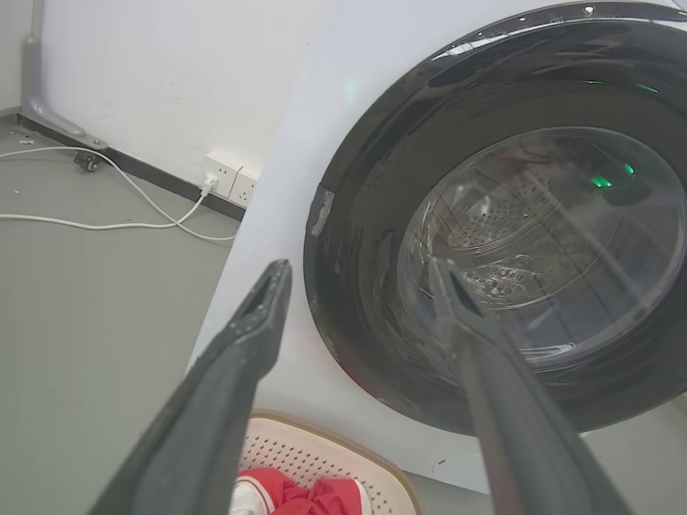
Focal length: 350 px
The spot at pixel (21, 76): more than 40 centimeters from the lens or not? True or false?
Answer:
True
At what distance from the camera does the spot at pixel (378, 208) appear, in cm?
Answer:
33 centimeters or so.
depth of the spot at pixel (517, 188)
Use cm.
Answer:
About 37 centimeters.
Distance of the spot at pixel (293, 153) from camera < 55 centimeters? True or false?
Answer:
True
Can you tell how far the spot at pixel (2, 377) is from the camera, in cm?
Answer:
The camera is 53 centimeters from the spot at pixel (2, 377).
